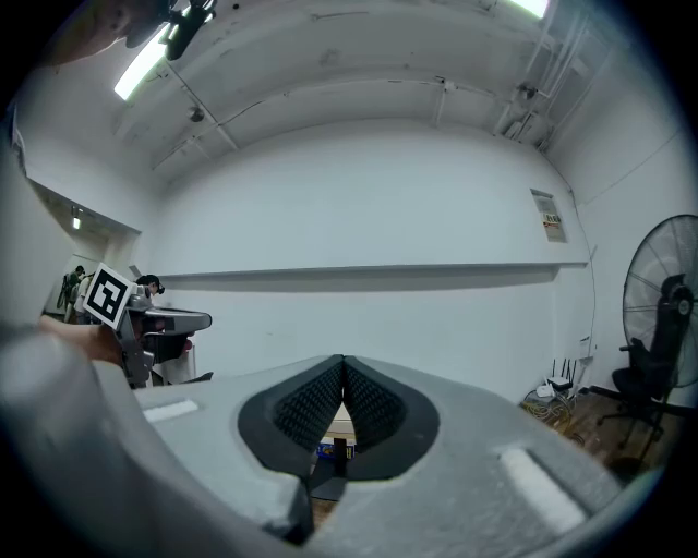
**Question:** Along the viewing direction, how far away is the spot at [229, 223], in centimetres? Reply in plain English.
**Answer:** The spot at [229, 223] is at a depth of 124 cm.

**Question:** Along the viewing direction, how far away is the spot at [287, 277], in centimetres? Reply in plain English.
**Answer:** The spot at [287, 277] is at a depth of 126 cm.

**Question:** Along the viewing direction, how far away is the spot at [358, 159], in centimetres? Reply in plain English.
**Answer:** The spot at [358, 159] is at a depth of 120 cm.

**Question:** Along the viewing direction, how far away is the spot at [442, 308], in centimetres? Reply in plain English.
**Answer:** The spot at [442, 308] is at a depth of 108 cm.

**Question:** Along the viewing direction, how far away is the spot at [496, 233], in centimetres? Reply in plain English.
**Answer:** The spot at [496, 233] is at a depth of 97 cm.

**Question:** Along the viewing direction, how far away is the spot at [352, 351], in centimetres? Reply in plain English.
**Answer:** The spot at [352, 351] is at a depth of 112 cm.

